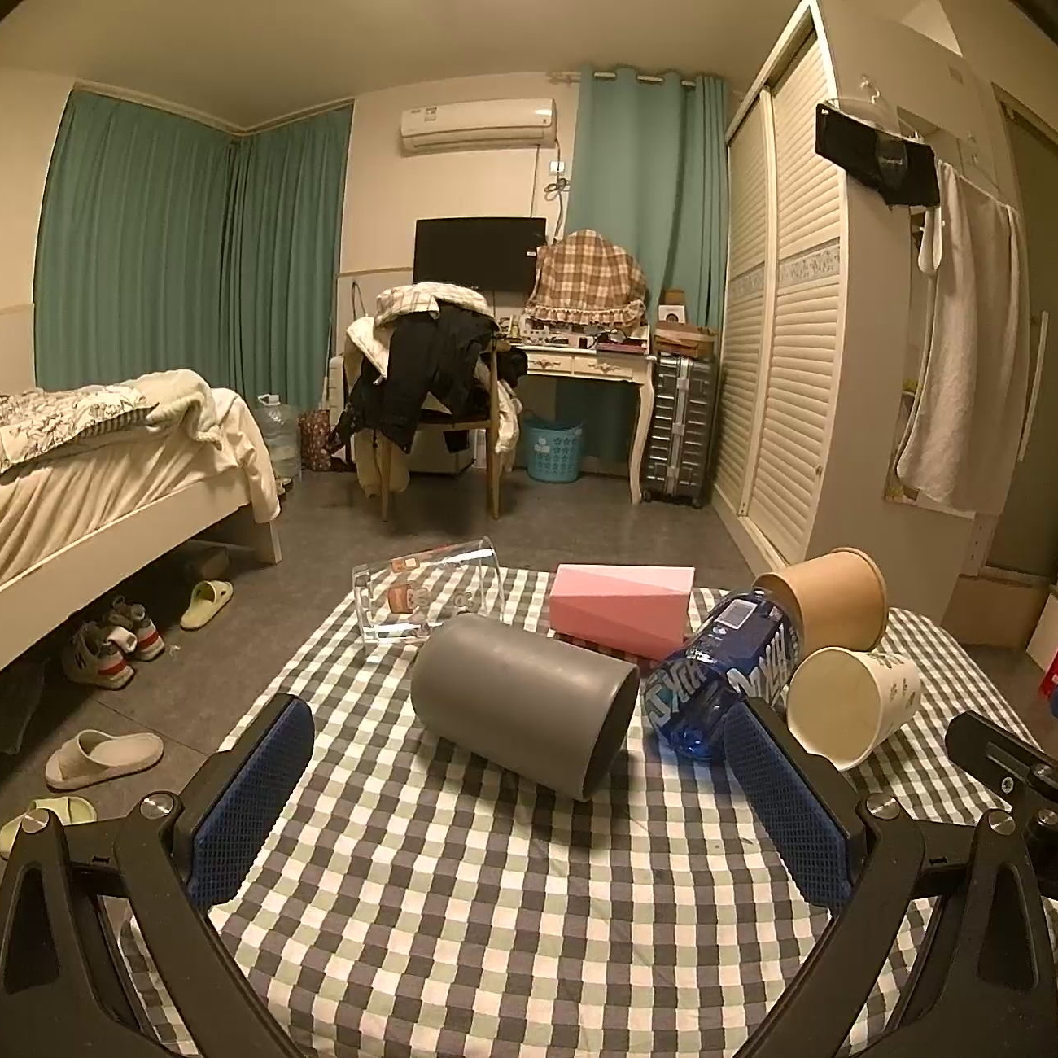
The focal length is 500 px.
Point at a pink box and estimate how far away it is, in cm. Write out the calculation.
Pixel: (622, 610)
Edges: (549, 610), (688, 615)
Apparent size = √((688 - 549)² + (615 - 610)²) = 139 px
Physical size ≈ 9.5 cm
Depth = focal length × physical size / apparent size = 500 × 9.5 / 139 = 34.2 cm
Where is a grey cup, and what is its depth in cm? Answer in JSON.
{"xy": [520, 704], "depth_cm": 21.3}
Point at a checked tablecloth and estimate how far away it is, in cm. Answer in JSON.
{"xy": [455, 895], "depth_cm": 17.1}
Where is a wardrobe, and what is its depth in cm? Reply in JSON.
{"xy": [780, 325], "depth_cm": 155.0}
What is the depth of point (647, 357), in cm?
208.9
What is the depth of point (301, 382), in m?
2.924
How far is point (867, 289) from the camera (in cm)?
88.3
